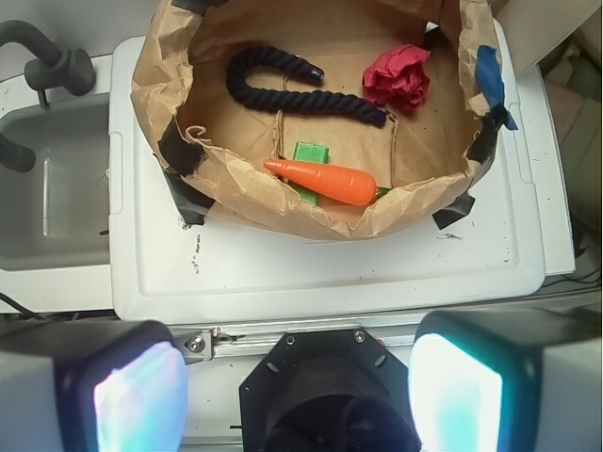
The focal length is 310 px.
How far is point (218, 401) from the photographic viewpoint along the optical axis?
280 millimetres

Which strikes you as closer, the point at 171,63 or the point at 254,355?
the point at 171,63

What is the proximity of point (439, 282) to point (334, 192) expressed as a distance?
12.8cm

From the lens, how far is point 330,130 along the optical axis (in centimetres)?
28.9

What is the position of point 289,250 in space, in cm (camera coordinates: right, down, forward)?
(0.3, 1.8, 28.4)

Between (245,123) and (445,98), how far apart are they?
0.628ft

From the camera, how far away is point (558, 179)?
0.283 metres

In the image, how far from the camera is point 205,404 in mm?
280

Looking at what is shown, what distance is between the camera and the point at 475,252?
0.913ft

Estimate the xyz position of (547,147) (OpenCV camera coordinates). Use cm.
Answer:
(25.9, -8.3, 28.6)

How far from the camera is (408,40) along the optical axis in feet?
0.957

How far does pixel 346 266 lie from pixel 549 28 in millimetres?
279

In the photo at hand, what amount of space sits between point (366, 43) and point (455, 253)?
8.59 inches

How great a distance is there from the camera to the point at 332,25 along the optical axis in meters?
0.289

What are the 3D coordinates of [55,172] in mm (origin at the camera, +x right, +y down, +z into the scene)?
(-296, -74, 378)

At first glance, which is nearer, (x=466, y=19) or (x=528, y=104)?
(x=466, y=19)

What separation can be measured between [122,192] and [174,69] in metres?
0.146

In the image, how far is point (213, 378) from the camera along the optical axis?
0.922ft

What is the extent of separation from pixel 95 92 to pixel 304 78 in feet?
0.764

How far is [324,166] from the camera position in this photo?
25.3cm
